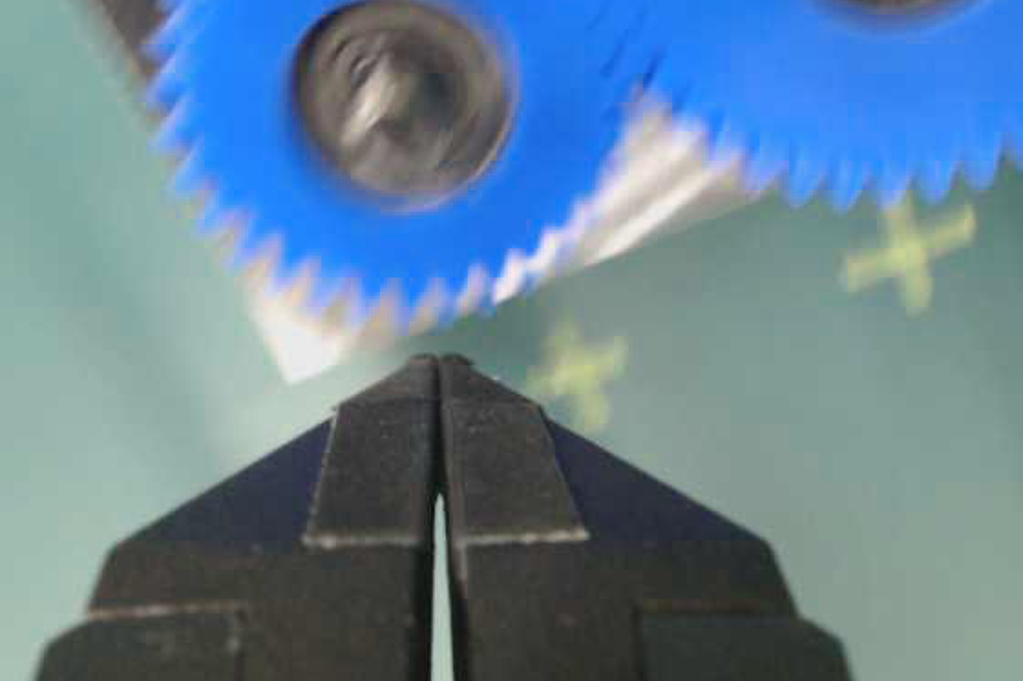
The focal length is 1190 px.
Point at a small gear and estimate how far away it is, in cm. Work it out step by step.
Pixel: (404, 101)
Endpoints: (168, 112), (622, 112)
Apparent size = 622 - 168 = 454 px
Physical size ~ 5.9 cm
Depth = focal length * physical size / apparent size = 1190 * 5.9 / 454 = 15.5 cm
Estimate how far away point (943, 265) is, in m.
0.241
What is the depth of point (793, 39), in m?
0.153
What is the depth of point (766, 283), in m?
0.241
